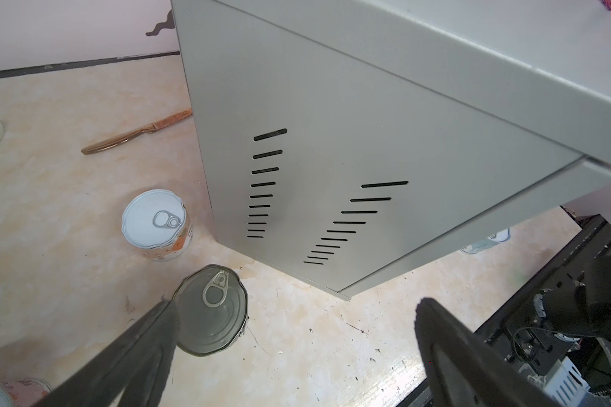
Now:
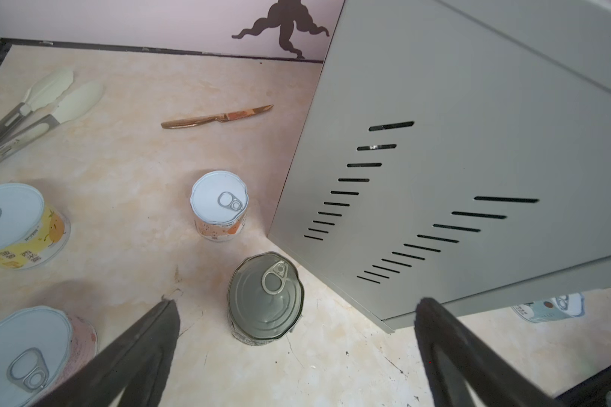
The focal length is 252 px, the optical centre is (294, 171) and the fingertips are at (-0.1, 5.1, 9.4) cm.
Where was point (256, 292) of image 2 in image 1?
[200, 308]
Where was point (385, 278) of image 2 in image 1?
[325, 259]
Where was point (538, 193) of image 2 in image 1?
[405, 176]
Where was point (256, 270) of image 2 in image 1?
[196, 287]
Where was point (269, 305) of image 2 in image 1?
[214, 318]
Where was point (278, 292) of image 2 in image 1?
[221, 303]
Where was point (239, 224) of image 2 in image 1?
[184, 237]
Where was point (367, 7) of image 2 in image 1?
[197, 28]
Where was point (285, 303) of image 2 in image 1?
[229, 311]
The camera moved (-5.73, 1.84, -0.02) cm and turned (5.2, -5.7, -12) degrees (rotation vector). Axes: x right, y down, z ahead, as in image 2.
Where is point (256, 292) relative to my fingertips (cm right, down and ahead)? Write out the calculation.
Match in image 1: (200, 308)
Lens distortion: small
Corrected for the turn = (200, 308) rotated by (-5.2, 5.7, 12) degrees = (195, 312)
Shift in x = 195 - 256 = -61 px
Pixels from centre = 195 - 294 = -99 px
Depth = (focal length · move right - pixels from centre · move ahead) / shift = (252 · (-5.73) - (-99) · (-0.02)) / (-61) = (-1443.96 - 1.98) / (-61) = -1445.94 / (-61) = 23.7 cm
Right of the camera ≈ -3.5 cm
Down from the camera ≈ 10.6 cm
From the fingertips = (right, down, depth) - fingertips = (-3.5, 10.6, 23.7) - (-0.1, 5.1, 9.4) = (-3.4, 5.5, 14.3) cm
Between the fingers? no
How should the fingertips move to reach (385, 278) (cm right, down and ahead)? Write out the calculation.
Match in image 1: (325, 259)
Lens distortion: small
Corrected for the turn = (325, 259) rotated by (-5.2, 5.7, 12) degrees = (330, 294)
Shift in x = 330 - 385 = -55 px
Pixels from centre = 330 - 294 = 36 px
Depth = (focal length · move right - pixels from centre · move ahead) / shift = (252 · (-5.73) - 36 · (-0.02)) / (-55) = (-1443.96 - (-0.72)) / (-55) = -1443.24 / (-55) = 26.2 cm
Right of the camera ≈ 9.4 cm
Down from the camera ≈ 10.3 cm
From the fingertips = (right, down, depth) - fingertips = (9.4, 10.3, 26.2) - (-0.1, 5.1, 9.4) = (9.5, 5.2, 16.8) cm
Between the fingers? no
